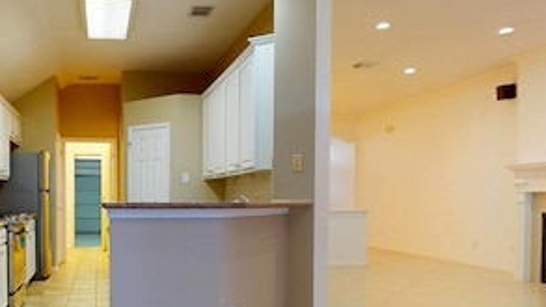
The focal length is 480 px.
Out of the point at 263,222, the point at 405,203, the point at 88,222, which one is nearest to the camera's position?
the point at 263,222

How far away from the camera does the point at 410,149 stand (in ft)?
32.4

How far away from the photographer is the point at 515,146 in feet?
25.5

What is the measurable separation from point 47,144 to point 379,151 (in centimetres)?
676

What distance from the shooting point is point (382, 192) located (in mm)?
10581

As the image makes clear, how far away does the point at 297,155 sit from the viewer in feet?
12.2

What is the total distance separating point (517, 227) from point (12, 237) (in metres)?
6.52

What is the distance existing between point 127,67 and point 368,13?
3.36m

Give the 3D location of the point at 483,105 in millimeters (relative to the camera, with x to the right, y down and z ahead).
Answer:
(2999, -651, 8390)

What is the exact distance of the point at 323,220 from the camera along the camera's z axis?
12.2 feet

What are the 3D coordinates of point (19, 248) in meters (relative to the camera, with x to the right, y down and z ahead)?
(-2.60, 0.96, 4.44)

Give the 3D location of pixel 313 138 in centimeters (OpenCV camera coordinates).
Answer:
(25, -9, 365)

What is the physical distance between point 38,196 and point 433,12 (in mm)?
5056

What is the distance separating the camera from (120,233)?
2665 mm

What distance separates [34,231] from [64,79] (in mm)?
2732

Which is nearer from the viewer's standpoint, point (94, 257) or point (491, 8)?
point (491, 8)

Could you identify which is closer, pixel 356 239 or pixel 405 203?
pixel 356 239

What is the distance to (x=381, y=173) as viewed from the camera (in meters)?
10.7

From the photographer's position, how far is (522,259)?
7.15 metres

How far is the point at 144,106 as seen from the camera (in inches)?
255

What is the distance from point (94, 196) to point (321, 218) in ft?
38.1

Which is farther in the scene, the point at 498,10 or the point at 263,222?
the point at 498,10

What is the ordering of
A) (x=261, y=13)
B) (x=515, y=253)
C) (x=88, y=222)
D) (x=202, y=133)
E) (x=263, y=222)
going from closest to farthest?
(x=263, y=222), (x=261, y=13), (x=202, y=133), (x=515, y=253), (x=88, y=222)
